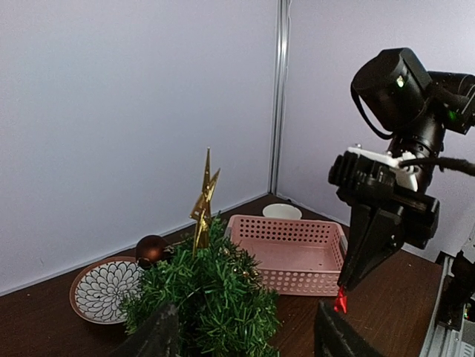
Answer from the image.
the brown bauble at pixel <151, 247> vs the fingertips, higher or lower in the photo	higher
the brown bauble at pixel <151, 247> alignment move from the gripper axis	0.115 m to the left, 0.096 m down
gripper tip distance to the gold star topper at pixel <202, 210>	0.126 m
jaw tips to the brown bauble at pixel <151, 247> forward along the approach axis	0.162 m
